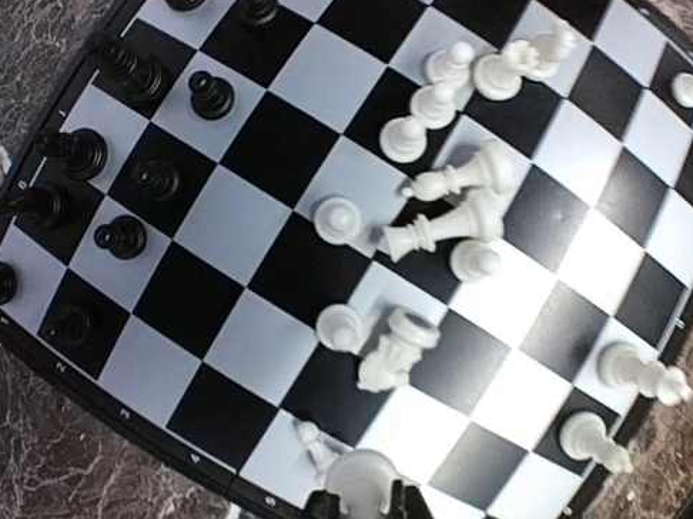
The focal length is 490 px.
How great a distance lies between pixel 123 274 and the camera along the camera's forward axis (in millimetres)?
166

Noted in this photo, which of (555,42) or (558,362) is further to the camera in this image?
(558,362)

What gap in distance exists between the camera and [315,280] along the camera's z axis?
0.170 metres

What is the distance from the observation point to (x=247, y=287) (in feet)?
0.553

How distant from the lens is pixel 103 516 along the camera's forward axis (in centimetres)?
18.5

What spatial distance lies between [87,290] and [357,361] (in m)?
0.104

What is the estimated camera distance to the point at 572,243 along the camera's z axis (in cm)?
17.4

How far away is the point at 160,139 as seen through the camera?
165mm

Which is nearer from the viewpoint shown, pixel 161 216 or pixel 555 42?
pixel 555 42

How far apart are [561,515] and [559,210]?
0.428 ft

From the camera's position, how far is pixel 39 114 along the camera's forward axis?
0.162m

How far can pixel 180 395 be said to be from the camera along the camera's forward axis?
0.554ft

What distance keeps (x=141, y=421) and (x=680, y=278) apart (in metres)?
0.229

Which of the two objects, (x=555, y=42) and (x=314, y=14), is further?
(x=314, y=14)

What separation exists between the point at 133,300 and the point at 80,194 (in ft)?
0.147

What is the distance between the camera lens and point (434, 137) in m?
0.170

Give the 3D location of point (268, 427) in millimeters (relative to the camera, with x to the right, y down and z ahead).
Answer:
(-28, 61, 171)

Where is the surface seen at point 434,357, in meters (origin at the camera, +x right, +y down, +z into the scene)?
(0.032, 0.035, 0.173)

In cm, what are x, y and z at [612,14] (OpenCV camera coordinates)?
(11.6, -10.6, 17.3)

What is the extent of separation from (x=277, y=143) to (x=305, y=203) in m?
0.024

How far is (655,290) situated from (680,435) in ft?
0.295
